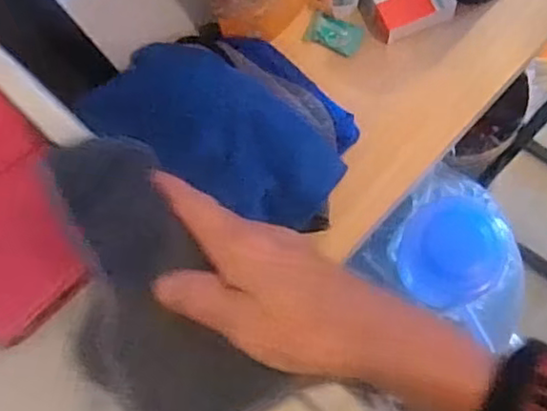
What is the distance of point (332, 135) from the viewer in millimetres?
461

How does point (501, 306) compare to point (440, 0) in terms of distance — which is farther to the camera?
point (501, 306)

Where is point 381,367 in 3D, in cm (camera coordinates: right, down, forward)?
(4.4, 6.5, 27.1)

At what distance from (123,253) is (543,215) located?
0.874 metres

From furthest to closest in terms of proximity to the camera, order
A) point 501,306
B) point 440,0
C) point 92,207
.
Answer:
point 501,306
point 440,0
point 92,207

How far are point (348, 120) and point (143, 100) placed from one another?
0.146 meters

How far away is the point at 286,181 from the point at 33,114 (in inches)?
6.55

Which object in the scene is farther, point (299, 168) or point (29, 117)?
point (299, 168)

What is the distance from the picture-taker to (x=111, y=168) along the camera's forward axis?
31.3cm

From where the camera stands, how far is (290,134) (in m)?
0.441

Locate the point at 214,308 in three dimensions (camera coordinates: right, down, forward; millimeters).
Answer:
(-24, 43, 289)

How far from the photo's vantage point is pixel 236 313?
28.3cm

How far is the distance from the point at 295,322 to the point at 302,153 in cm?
18.6

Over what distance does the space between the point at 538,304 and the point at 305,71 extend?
0.694 m

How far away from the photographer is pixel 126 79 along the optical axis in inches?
17.08

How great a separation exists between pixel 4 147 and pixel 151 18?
0.142 m

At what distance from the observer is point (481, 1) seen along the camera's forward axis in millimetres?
489

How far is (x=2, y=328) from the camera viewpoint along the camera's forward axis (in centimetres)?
33.9

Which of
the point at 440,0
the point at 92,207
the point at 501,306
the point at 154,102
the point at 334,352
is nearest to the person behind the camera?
the point at 334,352

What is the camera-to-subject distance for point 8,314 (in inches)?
13.44

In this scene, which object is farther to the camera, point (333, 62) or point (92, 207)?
point (333, 62)

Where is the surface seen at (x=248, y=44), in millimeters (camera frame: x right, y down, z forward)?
(-19, -122, 488)

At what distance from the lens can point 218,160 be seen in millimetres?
434
